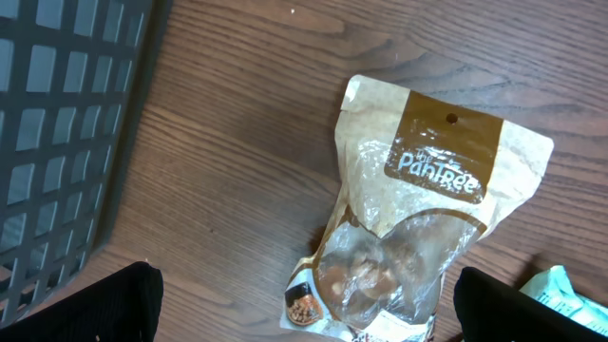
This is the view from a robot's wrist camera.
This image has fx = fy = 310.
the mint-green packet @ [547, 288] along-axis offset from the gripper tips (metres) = 0.094
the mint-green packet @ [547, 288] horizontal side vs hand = right
